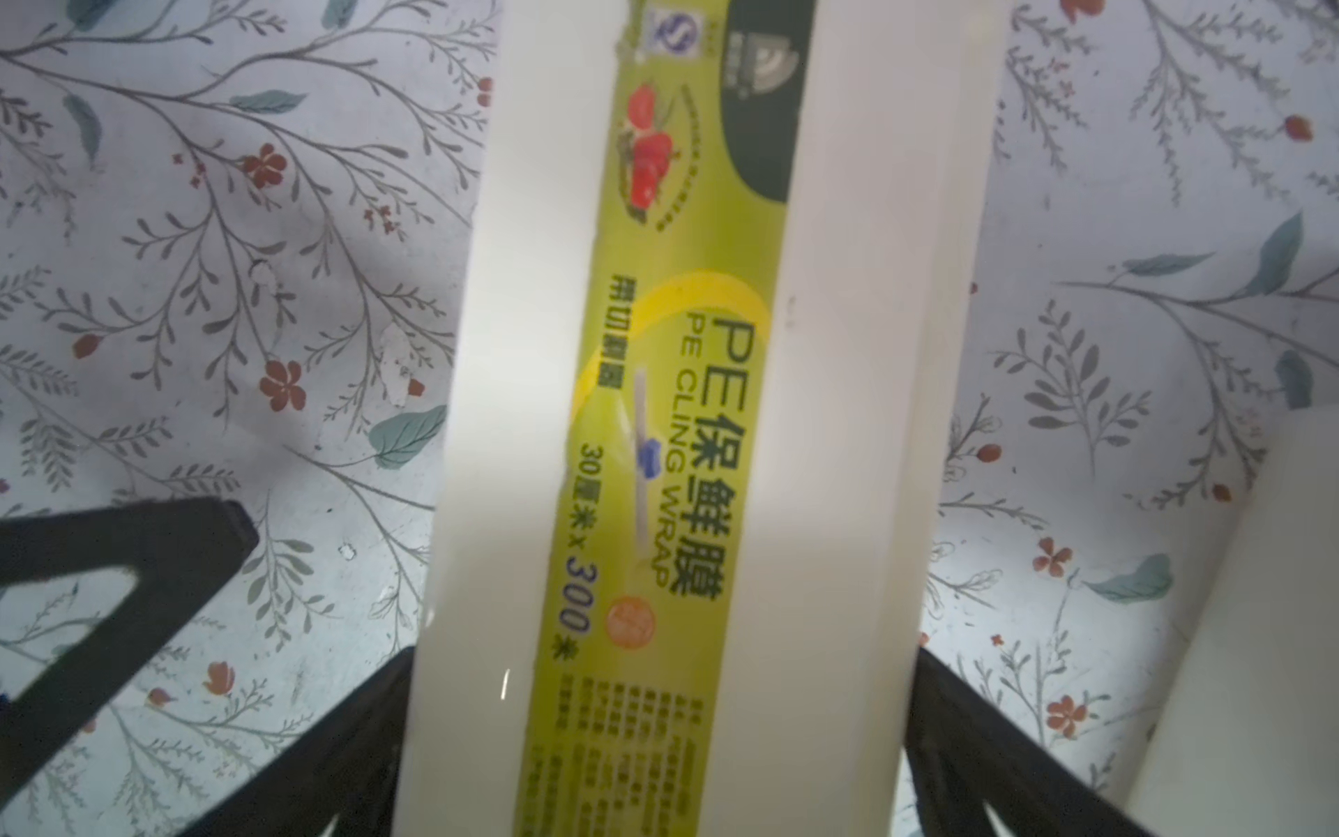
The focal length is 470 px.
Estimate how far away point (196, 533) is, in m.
0.094
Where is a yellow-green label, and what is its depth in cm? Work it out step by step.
Location: (704, 123)
Edges: (573, 405), (755, 430)
Size in the image = √((755 − 573)² + (430 − 405)²) = 184 px
Physical size ≈ 3.1 cm
Depth = focal length × physical size ÷ size in the image = 470 × 3.1 ÷ 184 = 7.9 cm
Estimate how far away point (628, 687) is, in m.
0.080
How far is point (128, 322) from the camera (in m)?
0.177
